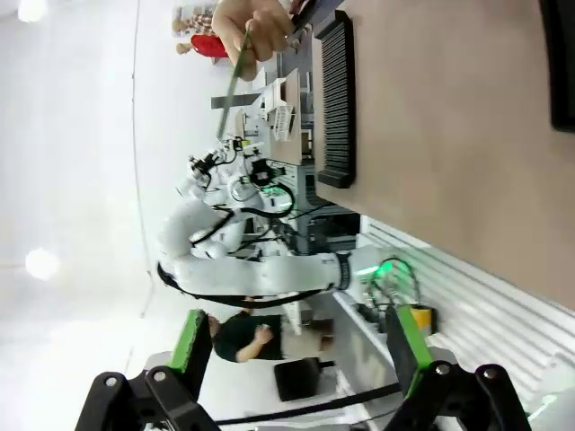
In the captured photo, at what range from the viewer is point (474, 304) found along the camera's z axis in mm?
611

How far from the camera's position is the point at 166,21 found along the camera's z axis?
4223 mm

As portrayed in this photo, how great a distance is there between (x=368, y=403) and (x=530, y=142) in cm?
101.8

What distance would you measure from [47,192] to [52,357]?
2.78 m

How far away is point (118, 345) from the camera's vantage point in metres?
3.67

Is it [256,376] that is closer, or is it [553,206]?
[553,206]

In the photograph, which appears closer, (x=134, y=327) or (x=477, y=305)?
(x=477, y=305)

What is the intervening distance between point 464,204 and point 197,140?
16.719ft

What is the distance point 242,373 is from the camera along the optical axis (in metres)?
3.31

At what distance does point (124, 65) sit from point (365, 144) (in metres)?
5.04

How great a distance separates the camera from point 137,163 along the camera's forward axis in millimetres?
4830

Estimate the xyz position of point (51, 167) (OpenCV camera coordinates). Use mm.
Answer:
(-3948, -923, 4310)

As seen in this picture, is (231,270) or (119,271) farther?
(119,271)

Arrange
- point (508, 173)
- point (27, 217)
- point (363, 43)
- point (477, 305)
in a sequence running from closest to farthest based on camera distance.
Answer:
point (508, 173), point (477, 305), point (363, 43), point (27, 217)

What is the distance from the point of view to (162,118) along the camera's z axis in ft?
15.57

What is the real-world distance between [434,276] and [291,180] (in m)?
1.51

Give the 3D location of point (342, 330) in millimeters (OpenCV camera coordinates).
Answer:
(216, 434, 1238)

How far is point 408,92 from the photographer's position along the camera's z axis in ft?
1.83

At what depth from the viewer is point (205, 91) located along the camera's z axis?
15.864ft

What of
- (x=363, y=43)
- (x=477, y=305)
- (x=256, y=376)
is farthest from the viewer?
(x=256, y=376)

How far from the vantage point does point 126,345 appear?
371.0 centimetres

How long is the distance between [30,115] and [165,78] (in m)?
2.46

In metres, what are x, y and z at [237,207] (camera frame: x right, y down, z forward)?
(-0.187, -0.055, 1.172)
